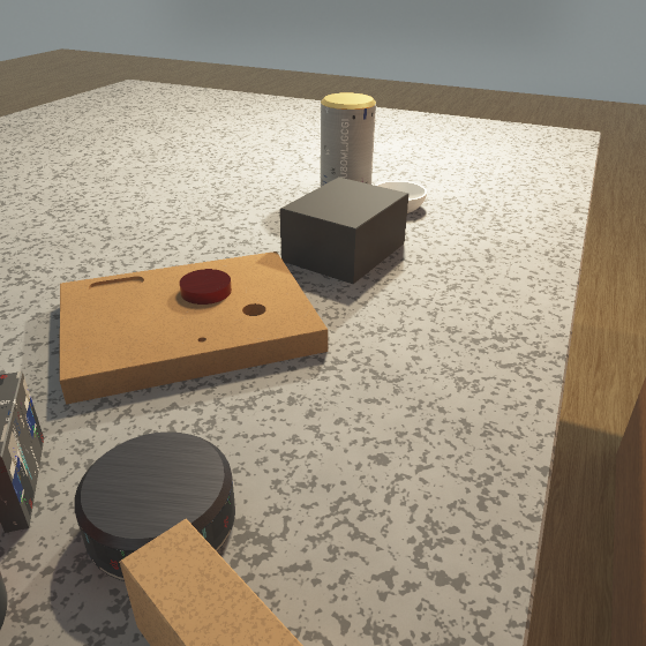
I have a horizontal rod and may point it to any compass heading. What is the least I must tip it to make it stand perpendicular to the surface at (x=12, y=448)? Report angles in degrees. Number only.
0
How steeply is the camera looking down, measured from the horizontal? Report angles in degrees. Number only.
33
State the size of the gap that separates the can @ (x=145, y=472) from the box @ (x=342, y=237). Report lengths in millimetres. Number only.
267
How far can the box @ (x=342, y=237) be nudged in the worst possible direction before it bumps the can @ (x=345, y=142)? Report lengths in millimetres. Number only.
63
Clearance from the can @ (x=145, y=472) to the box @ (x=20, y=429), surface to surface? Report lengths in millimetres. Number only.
33
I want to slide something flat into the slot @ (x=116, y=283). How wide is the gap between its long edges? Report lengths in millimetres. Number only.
17
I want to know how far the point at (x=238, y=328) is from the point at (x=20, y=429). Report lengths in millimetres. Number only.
180
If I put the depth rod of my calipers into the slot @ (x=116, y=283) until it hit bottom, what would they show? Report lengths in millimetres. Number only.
3
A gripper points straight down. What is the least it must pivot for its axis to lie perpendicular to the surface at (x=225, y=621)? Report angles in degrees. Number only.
0
